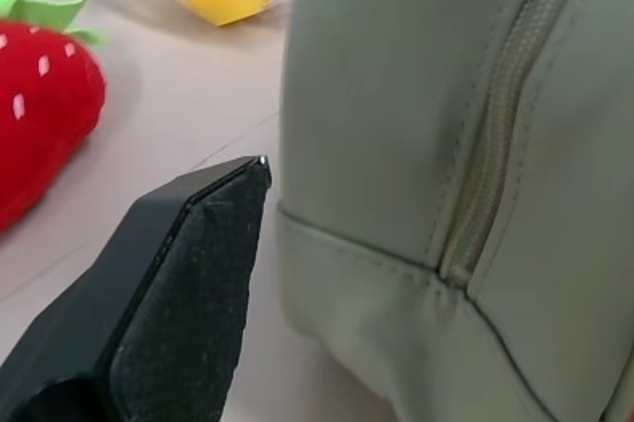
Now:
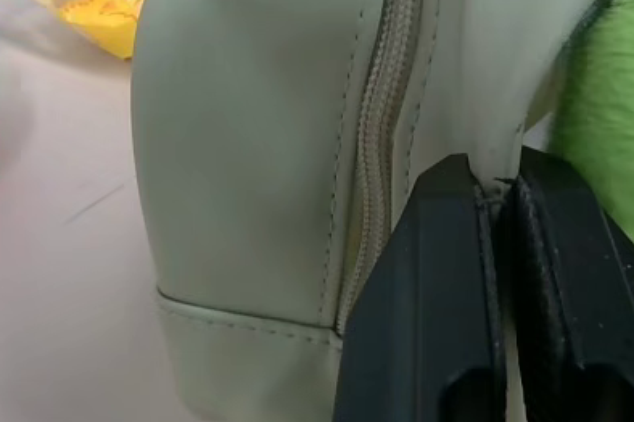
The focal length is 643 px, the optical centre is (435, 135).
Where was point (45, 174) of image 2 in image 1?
[156, 134]
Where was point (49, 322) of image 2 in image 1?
hidden
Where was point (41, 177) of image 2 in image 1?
[152, 137]
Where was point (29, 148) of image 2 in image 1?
[139, 110]
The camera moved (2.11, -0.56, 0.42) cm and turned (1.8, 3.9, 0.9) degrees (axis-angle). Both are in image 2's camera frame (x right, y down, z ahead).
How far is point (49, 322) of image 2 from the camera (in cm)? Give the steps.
Match in image 1: hidden, so can't triangulate
Depth by eye ≈ 20.0 cm
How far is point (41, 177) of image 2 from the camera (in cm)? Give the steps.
Match in image 1: (152, 137)
Lens distortion: too large to triangulate
Depth by eye ≈ 25.0 cm
